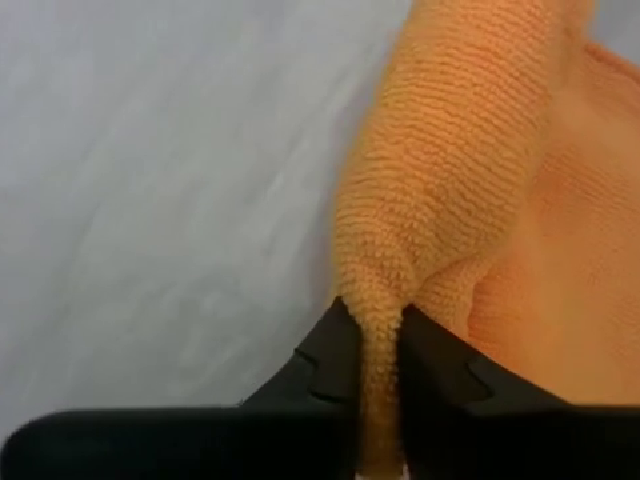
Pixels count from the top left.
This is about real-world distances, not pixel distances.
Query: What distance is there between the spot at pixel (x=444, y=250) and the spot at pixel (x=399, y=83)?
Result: It's about 1.9 in.
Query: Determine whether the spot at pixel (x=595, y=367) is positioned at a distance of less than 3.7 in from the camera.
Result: no
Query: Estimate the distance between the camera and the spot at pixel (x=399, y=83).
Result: I'd estimate 4.8 in.
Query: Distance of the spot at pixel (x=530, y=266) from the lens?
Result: The spot at pixel (x=530, y=266) sits about 5.0 in away.
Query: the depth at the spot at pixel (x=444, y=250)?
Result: 4.5 in, roughly.
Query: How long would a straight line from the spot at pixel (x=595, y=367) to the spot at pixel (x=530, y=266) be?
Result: My estimate is 1.4 in.
